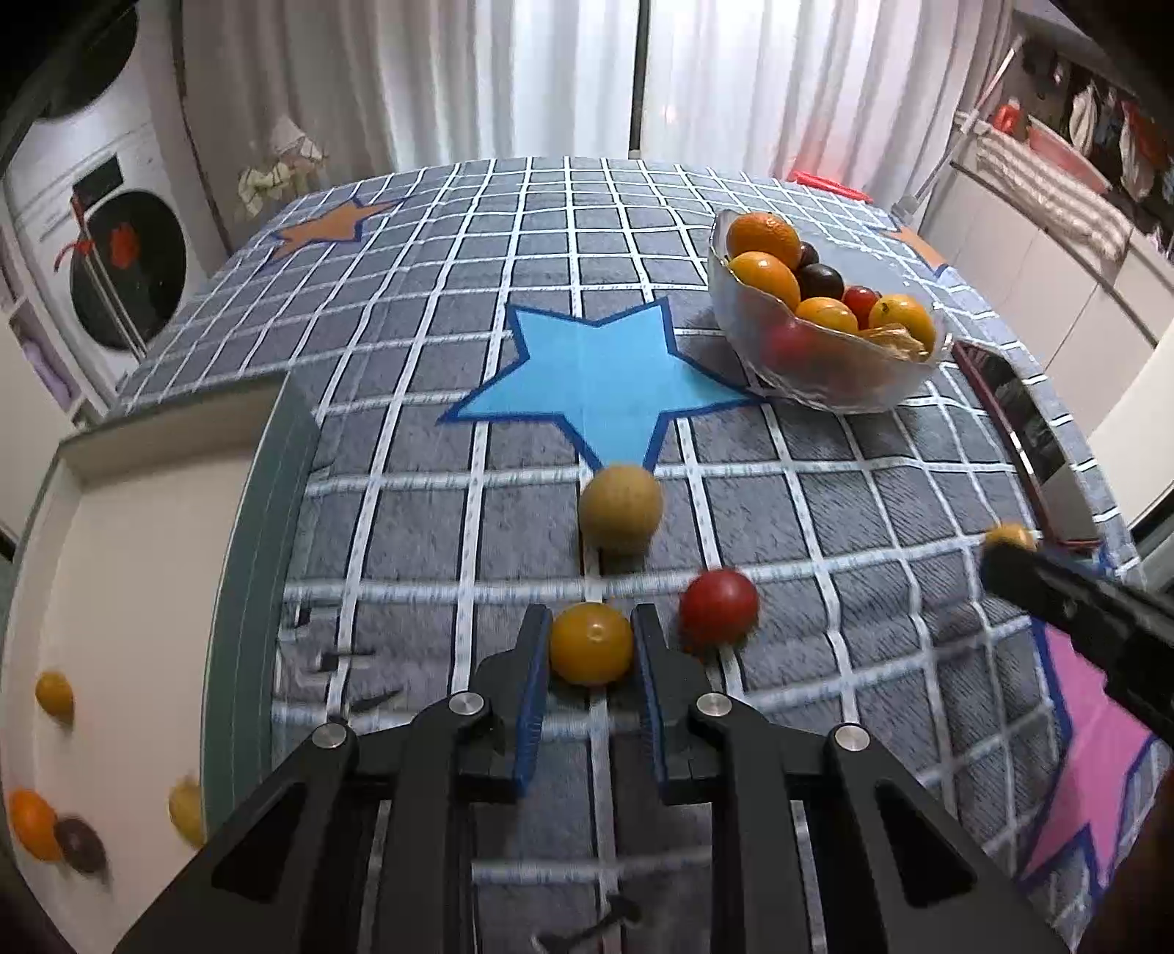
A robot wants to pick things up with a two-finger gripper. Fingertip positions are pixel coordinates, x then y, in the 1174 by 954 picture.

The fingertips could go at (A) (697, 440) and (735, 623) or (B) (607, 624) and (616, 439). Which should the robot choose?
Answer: B

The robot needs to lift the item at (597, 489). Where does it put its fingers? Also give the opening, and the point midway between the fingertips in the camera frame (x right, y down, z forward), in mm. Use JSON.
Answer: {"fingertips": [[547, 509], [689, 532]], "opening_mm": 46, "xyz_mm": [8, 6, 143]}

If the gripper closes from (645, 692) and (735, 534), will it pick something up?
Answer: Yes

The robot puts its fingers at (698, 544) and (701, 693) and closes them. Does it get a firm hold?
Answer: Yes

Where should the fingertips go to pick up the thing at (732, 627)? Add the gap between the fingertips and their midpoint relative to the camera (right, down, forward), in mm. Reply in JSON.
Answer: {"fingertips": [[657, 570], [770, 663]], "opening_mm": 44, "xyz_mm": [36, 34, 126]}

